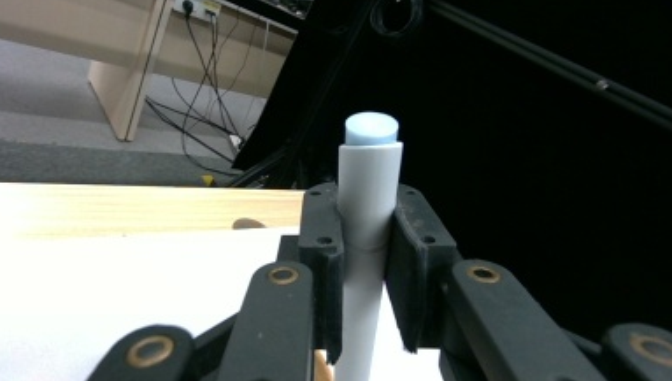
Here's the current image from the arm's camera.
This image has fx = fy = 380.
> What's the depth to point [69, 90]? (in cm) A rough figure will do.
It's about 174 cm away.
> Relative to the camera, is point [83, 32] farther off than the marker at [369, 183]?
yep
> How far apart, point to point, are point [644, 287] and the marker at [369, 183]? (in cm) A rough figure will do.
~106 cm
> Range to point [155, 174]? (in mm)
About 1535 mm.
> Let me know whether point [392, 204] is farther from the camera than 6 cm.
yep
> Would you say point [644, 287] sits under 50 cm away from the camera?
nope
